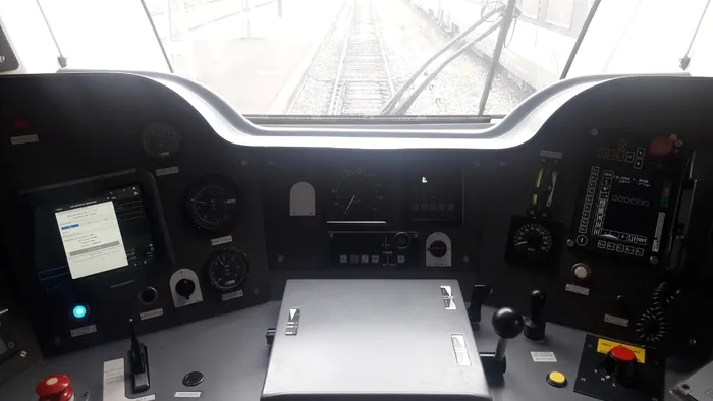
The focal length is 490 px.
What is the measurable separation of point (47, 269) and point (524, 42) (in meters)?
1.77

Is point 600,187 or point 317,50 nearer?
point 600,187

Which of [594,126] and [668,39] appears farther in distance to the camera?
[668,39]

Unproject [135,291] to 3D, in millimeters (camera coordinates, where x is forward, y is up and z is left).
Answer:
(1560, -288, 696)

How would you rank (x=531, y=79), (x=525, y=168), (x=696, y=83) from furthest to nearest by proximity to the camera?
(x=531, y=79) > (x=525, y=168) > (x=696, y=83)

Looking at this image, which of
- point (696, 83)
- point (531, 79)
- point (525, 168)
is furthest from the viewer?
point (531, 79)

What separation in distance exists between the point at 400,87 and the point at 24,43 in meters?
1.30

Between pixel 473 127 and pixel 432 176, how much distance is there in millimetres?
366

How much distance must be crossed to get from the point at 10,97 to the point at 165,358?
86 cm

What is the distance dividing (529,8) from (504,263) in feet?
3.03

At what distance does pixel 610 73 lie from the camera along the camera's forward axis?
5.89 ft

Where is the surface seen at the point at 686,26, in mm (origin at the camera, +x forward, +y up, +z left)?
(1719, 604, -1146)

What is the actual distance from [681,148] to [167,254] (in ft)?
5.11

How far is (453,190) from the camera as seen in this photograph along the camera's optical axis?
1655mm

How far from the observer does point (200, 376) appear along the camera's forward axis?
142cm

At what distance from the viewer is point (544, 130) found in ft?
4.90

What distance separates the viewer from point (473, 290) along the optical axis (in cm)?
160

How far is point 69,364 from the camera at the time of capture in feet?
4.87

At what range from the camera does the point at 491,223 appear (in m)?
1.64

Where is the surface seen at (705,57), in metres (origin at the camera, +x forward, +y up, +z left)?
(1.62, 0.47, -1.15)

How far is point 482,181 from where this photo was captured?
162 cm

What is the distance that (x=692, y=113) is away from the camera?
136cm

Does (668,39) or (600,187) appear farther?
(668,39)
